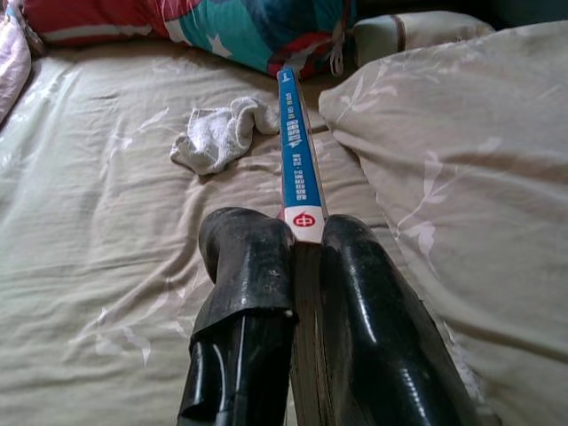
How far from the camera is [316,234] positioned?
9.8 cm

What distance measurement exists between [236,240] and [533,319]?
272mm

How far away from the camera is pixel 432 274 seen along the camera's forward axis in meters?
0.333

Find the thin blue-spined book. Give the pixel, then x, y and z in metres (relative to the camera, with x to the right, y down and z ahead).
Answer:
(295, 151), at (0.005, -0.023, 0.137)

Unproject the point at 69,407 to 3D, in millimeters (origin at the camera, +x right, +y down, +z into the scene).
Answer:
(-205, 190, 340)

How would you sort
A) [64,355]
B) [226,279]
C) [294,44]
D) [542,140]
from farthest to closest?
1. [294,44]
2. [64,355]
3. [542,140]
4. [226,279]

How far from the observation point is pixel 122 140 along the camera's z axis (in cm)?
62.8

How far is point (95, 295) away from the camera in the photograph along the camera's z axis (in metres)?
0.423

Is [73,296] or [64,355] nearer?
[64,355]

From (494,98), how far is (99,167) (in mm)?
580

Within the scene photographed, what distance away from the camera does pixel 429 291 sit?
0.338 metres

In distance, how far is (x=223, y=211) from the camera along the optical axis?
9.5 centimetres

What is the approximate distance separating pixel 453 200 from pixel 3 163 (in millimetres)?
706

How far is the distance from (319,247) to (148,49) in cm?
90.2

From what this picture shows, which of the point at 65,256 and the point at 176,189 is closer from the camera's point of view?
the point at 65,256

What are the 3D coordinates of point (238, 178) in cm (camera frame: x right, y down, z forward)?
(-6.7, -4.8, 53.5)

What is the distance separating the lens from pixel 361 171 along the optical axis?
0.509 m

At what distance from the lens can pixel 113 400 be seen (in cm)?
34.0
